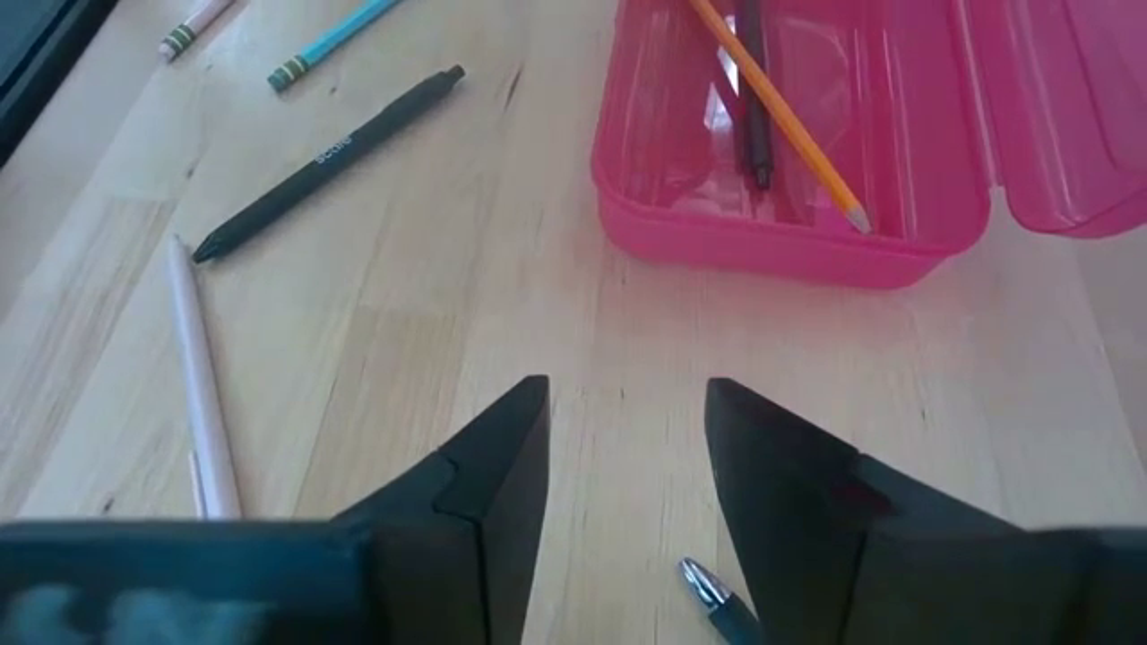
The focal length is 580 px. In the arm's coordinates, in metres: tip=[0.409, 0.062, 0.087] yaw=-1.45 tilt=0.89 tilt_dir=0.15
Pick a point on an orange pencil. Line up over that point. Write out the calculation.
Orange pencil: at (778, 99)
Going straight down, the gripper lands at: (613, 520)
Offset right in the picture ≈ 0.076 m
Offset up in the picture ≈ 0.171 m
Picture right, in the arm's axes = (cos(yaw), sin(yaw)) = (cos(-1.45), sin(-1.45)) = (0.121, -0.993)
Picture up, in the arm's axes = (-sin(yaw), cos(yaw)) = (0.993, 0.121)
Move = offset right · picture right + offset up · picture up = 0.076 · (0.121, -0.993) + 0.171 · (0.993, 0.121) = (0.179, -0.055) m
Target = tip + move = (0.409, 0.062) + (0.179, -0.055) = (0.588, 0.007) m
Length of the move = √(0.179² + (-0.055)²) = 0.187 m
Lined up already (within 0.02 m)? 0.187 ≥ 0.02, so no
